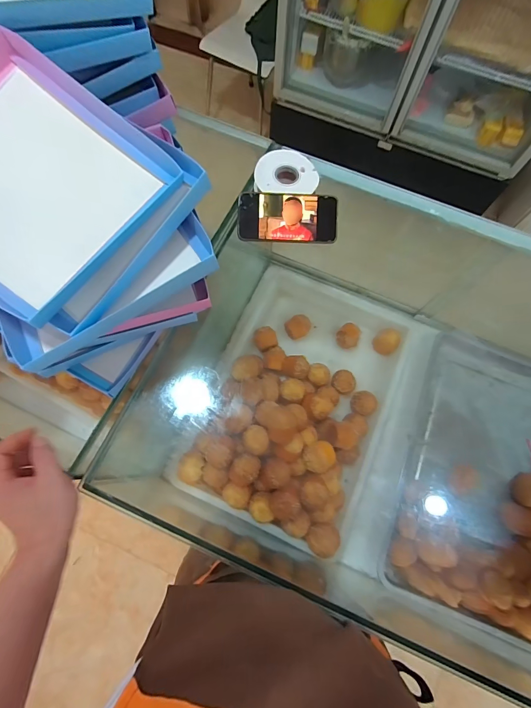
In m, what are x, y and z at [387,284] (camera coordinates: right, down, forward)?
(0.583, -0.335, 1.608)

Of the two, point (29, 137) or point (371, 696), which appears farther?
point (29, 137)

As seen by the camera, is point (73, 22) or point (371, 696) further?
point (73, 22)

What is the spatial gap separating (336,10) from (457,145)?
72.4 cm

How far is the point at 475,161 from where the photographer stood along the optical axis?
146.5 cm

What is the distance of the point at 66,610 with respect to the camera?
48.74 inches

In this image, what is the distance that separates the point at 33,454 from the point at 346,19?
1.80 m

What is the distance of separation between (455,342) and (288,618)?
0.75 metres

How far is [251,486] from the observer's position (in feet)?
2.20

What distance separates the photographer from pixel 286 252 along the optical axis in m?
1.57

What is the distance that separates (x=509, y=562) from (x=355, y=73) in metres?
1.81

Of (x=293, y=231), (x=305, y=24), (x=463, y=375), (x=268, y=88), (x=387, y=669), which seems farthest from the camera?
(x=268, y=88)

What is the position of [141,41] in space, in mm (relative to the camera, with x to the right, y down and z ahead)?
(-151, -380, 409)

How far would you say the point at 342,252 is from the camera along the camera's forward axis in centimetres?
157.8

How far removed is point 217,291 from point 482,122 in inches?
58.80

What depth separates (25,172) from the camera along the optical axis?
41.3cm

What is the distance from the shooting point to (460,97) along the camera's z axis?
145.6 centimetres

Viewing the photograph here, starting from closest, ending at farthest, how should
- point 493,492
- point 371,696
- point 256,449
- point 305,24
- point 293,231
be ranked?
point 371,696 < point 293,231 < point 256,449 < point 493,492 < point 305,24

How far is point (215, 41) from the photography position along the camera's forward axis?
1.64 meters

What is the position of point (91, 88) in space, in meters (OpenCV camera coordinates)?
(-0.215, -0.329, 0.416)

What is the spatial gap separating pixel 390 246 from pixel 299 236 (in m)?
1.25

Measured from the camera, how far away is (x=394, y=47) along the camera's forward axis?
1.31 metres

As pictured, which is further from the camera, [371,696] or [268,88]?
[268,88]
